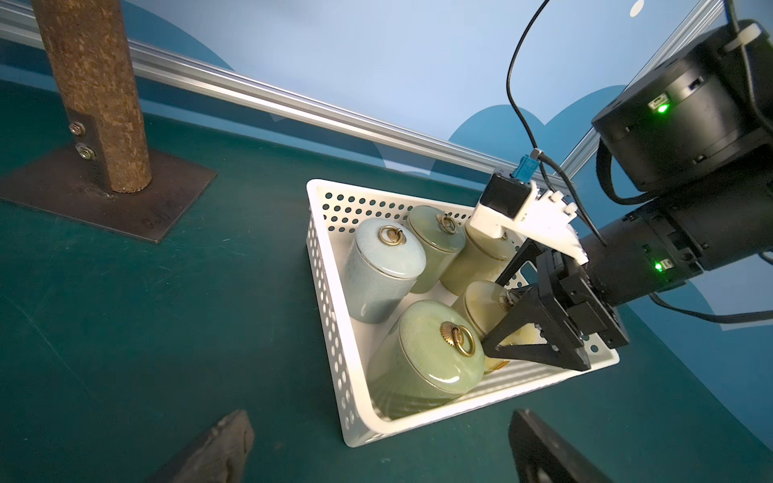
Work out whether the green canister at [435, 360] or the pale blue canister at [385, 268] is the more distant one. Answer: the pale blue canister
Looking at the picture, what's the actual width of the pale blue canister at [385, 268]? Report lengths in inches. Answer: 2.8 inches
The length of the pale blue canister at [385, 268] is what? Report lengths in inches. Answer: 4.2 inches
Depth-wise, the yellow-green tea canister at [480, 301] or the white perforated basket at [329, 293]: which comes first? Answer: the white perforated basket
